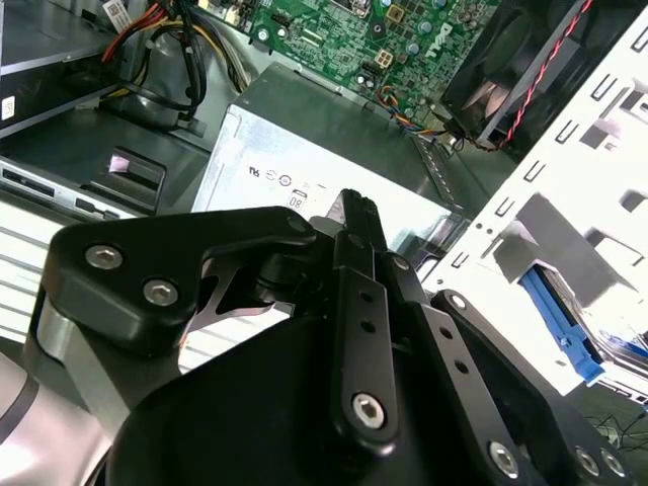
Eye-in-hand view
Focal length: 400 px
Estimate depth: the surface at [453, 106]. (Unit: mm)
approximately 252 mm
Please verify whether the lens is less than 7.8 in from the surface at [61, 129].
no
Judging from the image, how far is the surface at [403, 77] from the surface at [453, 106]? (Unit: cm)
approximately 8.1 cm
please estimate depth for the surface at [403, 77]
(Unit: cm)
approximately 31.7 cm
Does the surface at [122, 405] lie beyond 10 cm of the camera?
no
